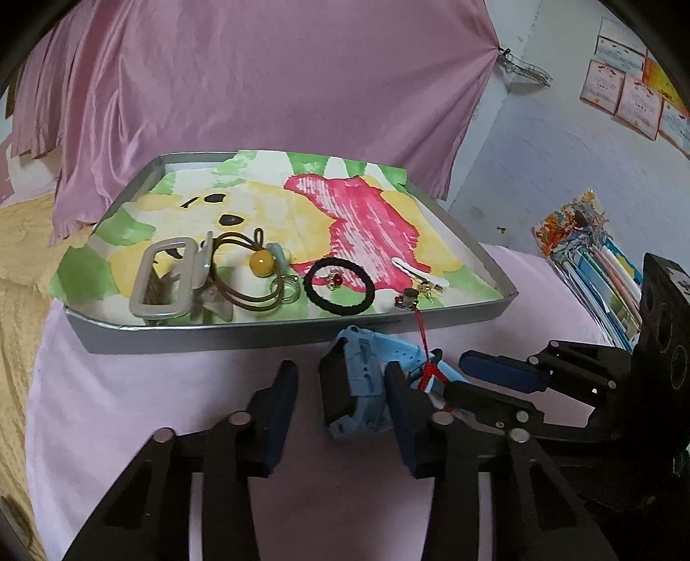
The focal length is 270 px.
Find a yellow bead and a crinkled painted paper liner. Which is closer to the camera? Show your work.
Yellow bead: at (261, 263), depth: about 16.9 cm
Crinkled painted paper liner: at (367, 215), depth: about 29.7 cm
Compare the depths: 16.9 < 29.7
Answer: yellow bead
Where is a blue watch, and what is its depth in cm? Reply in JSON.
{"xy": [349, 388], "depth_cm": 10.9}
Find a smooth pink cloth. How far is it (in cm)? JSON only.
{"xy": [151, 388], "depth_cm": 10.8}
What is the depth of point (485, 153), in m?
1.095
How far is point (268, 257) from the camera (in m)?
0.170
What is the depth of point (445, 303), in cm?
22.2
